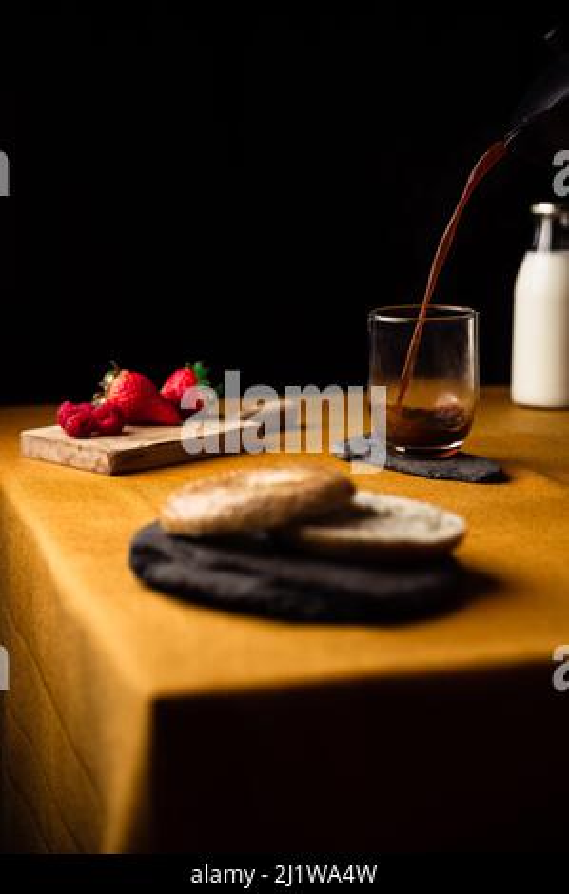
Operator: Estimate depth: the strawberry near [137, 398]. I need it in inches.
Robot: ~51.3 inches
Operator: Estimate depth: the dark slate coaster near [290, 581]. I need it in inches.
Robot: ~37.8 inches
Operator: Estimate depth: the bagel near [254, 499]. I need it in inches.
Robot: ~38.7 inches
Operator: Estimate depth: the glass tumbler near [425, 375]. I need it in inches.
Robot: ~48.7 inches
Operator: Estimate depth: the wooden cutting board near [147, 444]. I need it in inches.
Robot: ~49.1 inches
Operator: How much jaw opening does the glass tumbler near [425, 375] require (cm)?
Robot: ~6.6 centimetres
